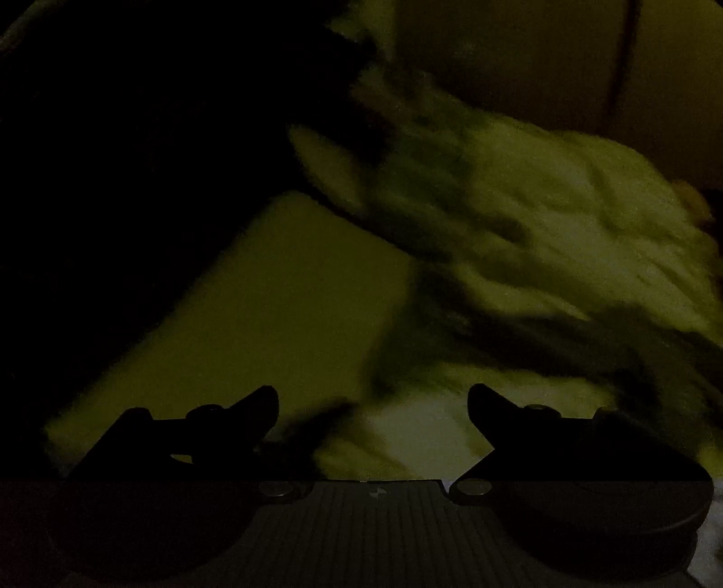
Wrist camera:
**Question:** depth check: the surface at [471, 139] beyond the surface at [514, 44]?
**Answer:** No.

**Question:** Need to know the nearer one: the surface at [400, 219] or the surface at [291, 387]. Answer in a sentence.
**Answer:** That would be the surface at [291, 387].

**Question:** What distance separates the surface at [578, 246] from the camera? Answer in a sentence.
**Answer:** The depth is 0.492 m.

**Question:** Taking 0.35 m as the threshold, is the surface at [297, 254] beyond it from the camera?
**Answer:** Yes.

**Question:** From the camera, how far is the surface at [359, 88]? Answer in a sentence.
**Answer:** Its depth is about 0.672 m.

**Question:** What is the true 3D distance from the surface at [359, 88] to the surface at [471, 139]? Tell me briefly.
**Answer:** Around 0.287 m, point to point.

